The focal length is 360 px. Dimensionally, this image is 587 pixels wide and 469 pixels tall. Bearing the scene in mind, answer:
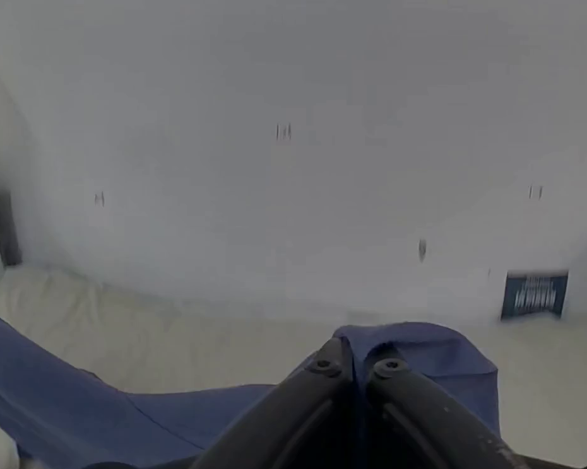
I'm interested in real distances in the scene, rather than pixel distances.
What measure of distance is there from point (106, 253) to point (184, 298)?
33.6 cm

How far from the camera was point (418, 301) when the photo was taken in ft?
2.863

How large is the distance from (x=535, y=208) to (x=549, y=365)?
1.235 feet

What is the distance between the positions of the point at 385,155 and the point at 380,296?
361 millimetres

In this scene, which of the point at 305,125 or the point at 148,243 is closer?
the point at 305,125

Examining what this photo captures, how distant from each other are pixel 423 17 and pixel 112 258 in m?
1.157

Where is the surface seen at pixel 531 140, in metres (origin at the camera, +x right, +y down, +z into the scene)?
(0.544, -0.208, 0.678)

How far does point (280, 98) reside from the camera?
817 millimetres

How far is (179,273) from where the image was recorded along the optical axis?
41.38 inches

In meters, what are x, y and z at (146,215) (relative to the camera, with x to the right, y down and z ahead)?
(-0.440, -0.047, 1.029)

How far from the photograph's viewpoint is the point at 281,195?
0.887 m

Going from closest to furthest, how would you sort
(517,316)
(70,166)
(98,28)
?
(517,316), (98,28), (70,166)

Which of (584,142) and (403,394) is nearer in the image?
(403,394)

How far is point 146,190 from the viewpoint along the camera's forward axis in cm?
100.5

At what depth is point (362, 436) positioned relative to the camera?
91 mm

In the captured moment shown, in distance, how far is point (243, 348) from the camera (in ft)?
2.575

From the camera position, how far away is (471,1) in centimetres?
62.2

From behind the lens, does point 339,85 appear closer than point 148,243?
Yes

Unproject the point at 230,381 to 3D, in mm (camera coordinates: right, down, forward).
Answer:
(-130, 288, 671)

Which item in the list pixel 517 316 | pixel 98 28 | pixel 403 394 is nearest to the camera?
pixel 403 394

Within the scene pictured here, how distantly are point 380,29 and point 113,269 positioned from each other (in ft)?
3.553

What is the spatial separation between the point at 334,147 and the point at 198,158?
1.199ft

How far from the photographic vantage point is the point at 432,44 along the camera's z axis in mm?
681
